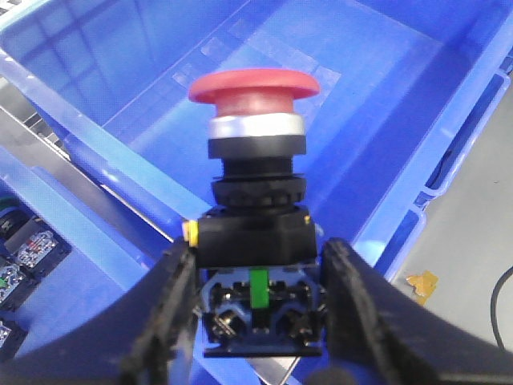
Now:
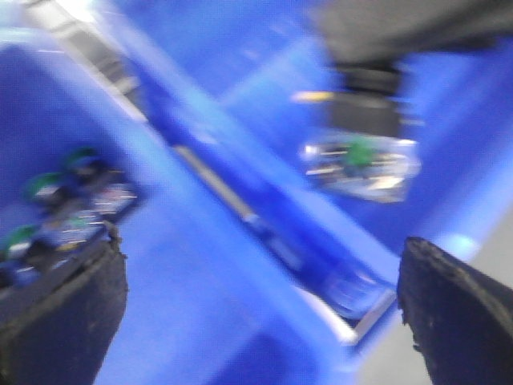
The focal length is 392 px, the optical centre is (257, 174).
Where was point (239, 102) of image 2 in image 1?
[166, 130]
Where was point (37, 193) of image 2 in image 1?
out of view
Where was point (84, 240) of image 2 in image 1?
[7, 298]
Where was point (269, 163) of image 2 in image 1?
[171, 196]
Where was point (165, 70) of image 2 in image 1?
[57, 112]
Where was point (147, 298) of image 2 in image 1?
hidden
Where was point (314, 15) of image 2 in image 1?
moved
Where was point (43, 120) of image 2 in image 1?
out of view
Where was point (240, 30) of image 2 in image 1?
[160, 58]
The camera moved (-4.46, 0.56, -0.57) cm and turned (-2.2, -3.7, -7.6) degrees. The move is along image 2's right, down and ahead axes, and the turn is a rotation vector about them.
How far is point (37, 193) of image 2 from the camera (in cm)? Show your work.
Same point in image 1: out of view, so can't triangulate
Depth ≈ 37.1 cm
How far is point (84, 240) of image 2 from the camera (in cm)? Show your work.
Same point in image 1: (7, 298)
Lens distortion: small
Corrected for the turn = (7, 298) rotated by (2.2, 3.7, 7.6) degrees = (31, 247)
Shift in x = 31 − 84 = -53 px
Pixels from centre = 31 − 257 = -226 px
Depth = (focal length × move right − pixels from centre × move ahead) ÷ shift = (392 × (-4.46) − (-226) × (-0.57)) ÷ (-53) = (-1748.32 − 128.82) ÷ (-53) = -1877.14 ÷ (-53) = 35.4 cm
